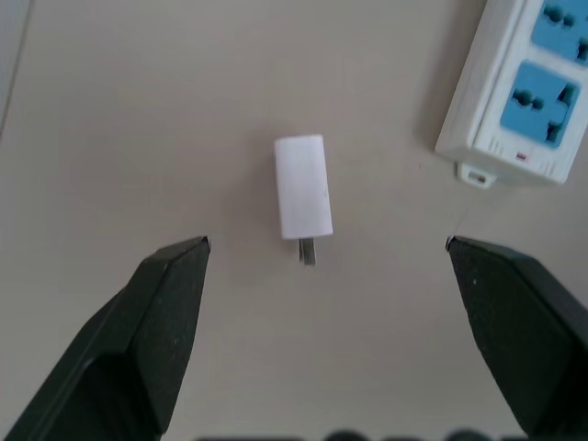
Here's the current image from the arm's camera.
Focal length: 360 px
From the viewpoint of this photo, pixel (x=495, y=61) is 16.6cm away.
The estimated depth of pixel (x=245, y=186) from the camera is 19.2cm.
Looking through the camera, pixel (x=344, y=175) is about 19.8cm away.
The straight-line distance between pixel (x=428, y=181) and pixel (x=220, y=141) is 11.7cm.
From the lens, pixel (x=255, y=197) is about 19.2cm away.
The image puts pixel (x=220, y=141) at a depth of 19.2cm.
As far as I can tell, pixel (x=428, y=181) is 20.2cm from the camera.
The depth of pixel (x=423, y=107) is 20.1cm.
